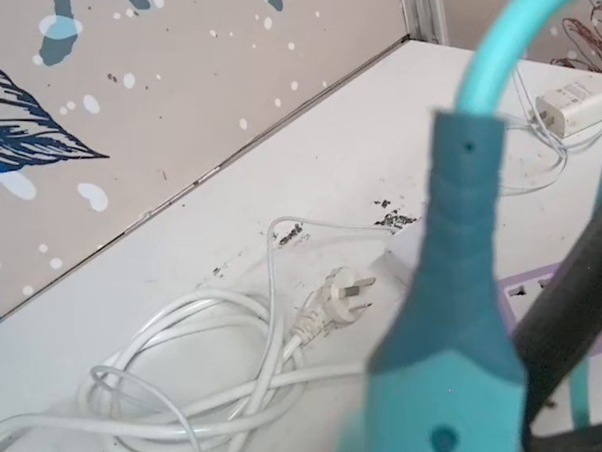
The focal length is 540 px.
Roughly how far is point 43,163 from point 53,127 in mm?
29

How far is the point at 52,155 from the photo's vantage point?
546 millimetres

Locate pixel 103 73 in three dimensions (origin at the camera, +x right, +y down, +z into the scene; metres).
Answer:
(-0.160, -0.123, 0.554)

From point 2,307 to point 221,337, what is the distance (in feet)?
0.769

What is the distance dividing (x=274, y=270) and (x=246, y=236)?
0.187ft

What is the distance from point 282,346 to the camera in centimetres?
34.8

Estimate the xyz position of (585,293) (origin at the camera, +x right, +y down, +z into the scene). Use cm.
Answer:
(4.1, 0.9, 7.1)

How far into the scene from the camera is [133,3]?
1.820 ft

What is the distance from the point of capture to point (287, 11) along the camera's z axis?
25.41 inches

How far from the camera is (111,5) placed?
1.792ft

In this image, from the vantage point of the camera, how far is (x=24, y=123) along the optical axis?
1.739ft

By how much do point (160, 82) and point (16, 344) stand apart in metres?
0.250

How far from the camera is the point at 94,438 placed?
0.375 meters

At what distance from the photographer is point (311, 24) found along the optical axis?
66.7cm

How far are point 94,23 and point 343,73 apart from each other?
0.281 meters

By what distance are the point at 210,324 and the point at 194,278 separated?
59 millimetres

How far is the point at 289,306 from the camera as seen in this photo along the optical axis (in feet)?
1.332

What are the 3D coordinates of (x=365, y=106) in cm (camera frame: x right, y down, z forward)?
(7.6, -12.0, 60.2)
